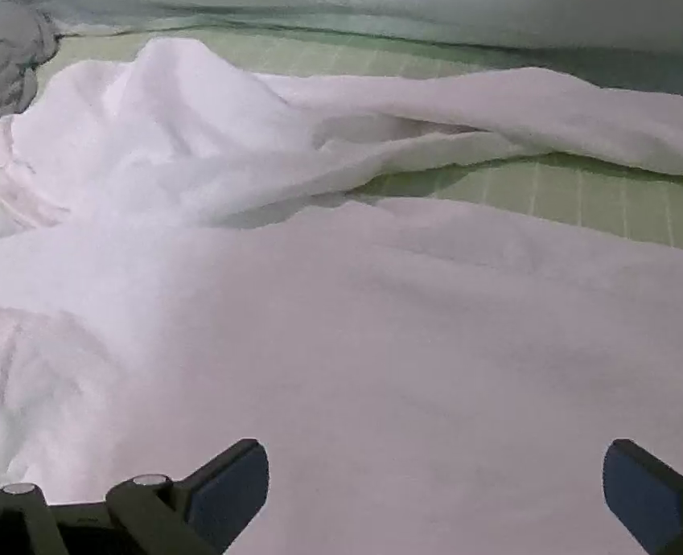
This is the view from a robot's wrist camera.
The distance between the lens and pixel (27,80) is 62.9 cm.
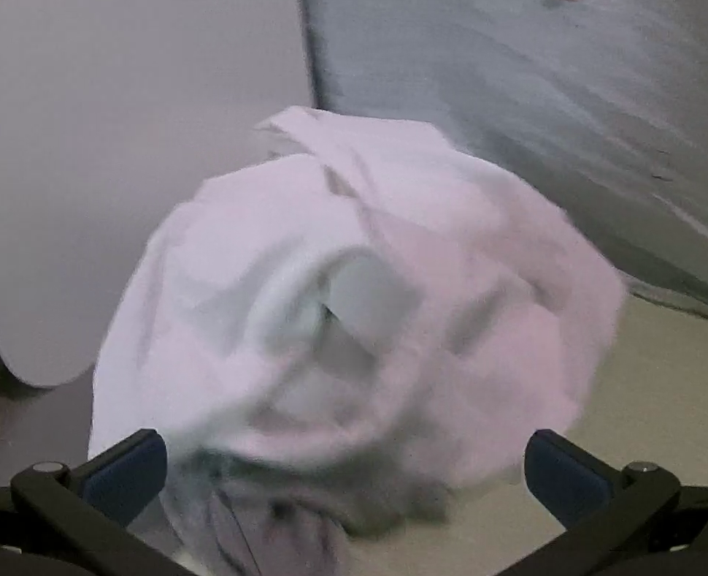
The distance between the lens and pixel (517,221) is 47.2 cm.
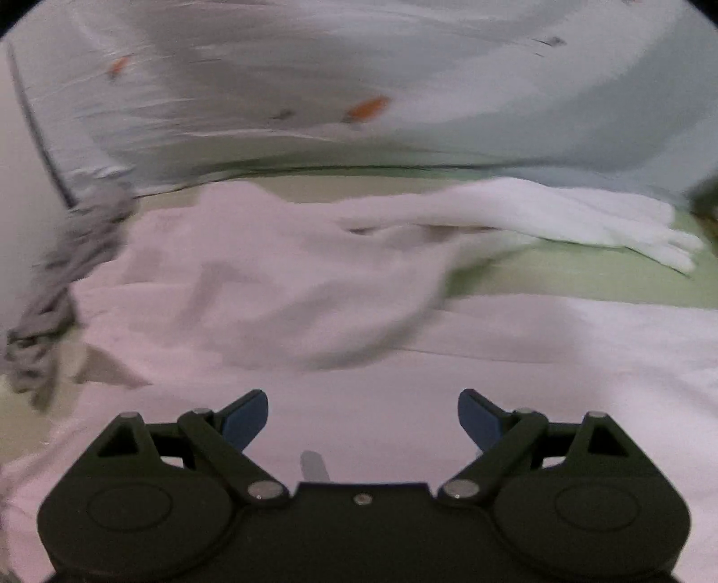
The distance between the lens and pixel (244,51) is 44.2 cm.
